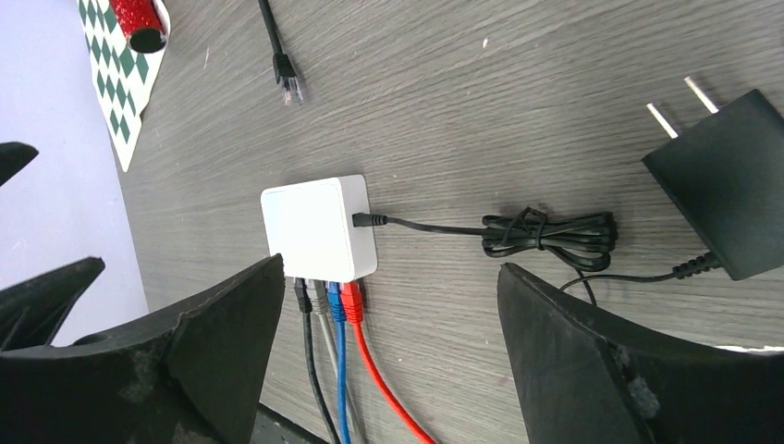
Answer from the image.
side-to-side offset of the black power lead at pixel (303,300) from fingertips
Report lengths in inches. Number only. Use signs: + is right.
=> -2.8
how far to the red plug from the fingertips
Report lengths in inches. Number only.
=> 5.3
Is the power adapter at pixel (716,166) within a radius of 3 in around the gripper fingertips?
=> no
